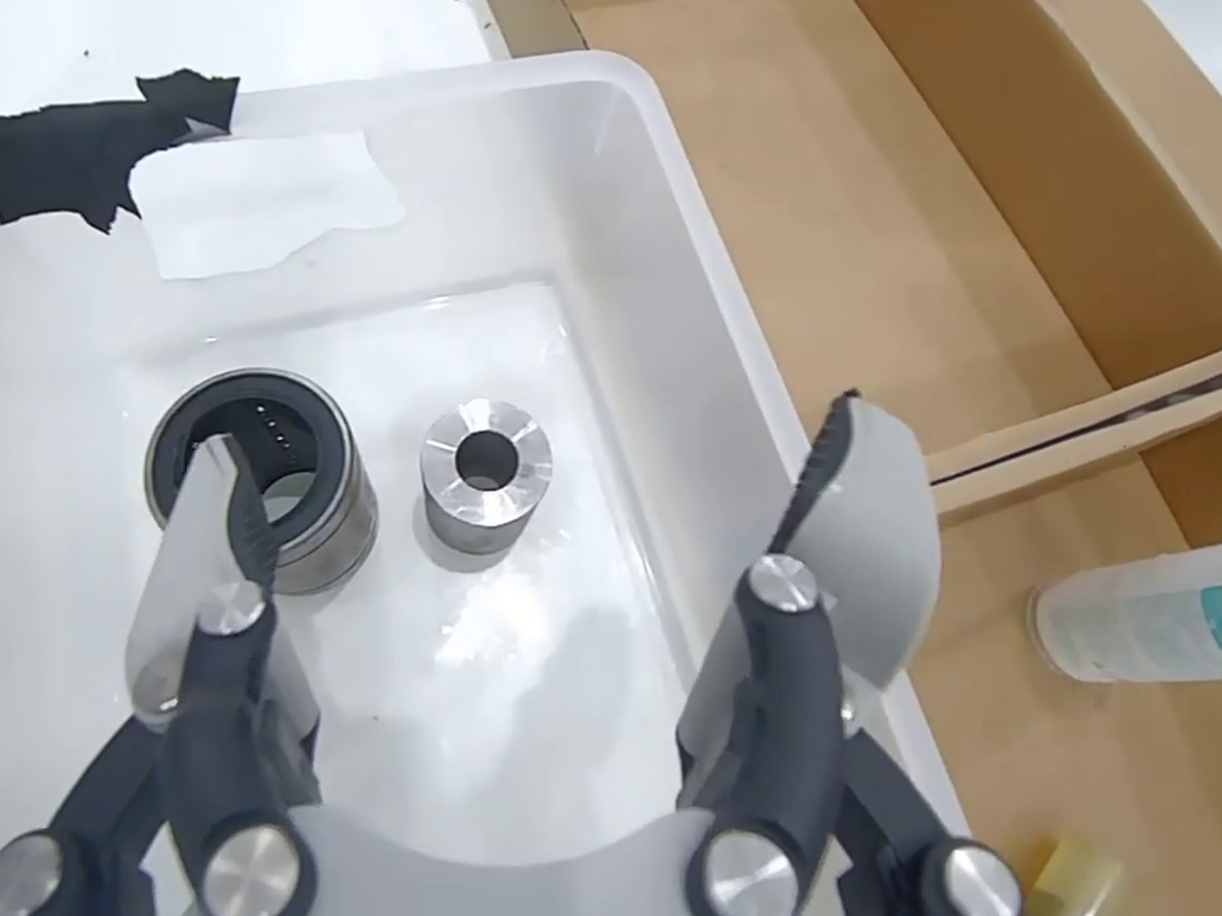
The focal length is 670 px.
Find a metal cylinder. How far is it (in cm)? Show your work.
Pixel: (482, 457)
Edge pixels: (422, 476), (550, 476)
Size in the image = 550 - 422 = 128 px
Real size ≈ 3.6 cm
Distance from the camera = focal length * real size / size in the image = 670 * 3.6 / 128 = 18.8 cm
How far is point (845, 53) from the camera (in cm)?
34.1
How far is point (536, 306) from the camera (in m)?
0.27
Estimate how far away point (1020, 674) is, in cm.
23.4
